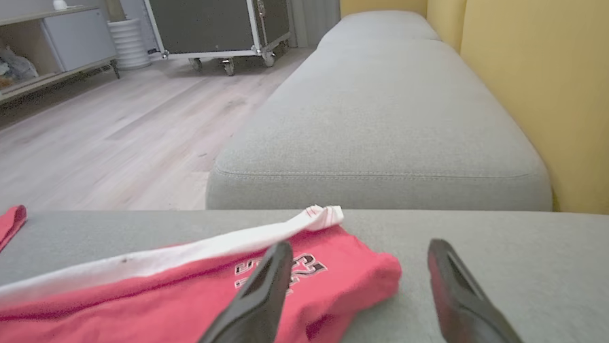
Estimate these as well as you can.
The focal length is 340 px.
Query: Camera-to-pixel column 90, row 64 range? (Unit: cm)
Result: 258.4 centimeters
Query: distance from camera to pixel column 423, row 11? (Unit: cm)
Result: 232.0 centimeters
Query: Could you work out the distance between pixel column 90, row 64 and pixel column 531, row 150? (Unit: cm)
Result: 282.4 centimeters
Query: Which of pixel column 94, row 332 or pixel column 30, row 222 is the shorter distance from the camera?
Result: Pixel column 94, row 332
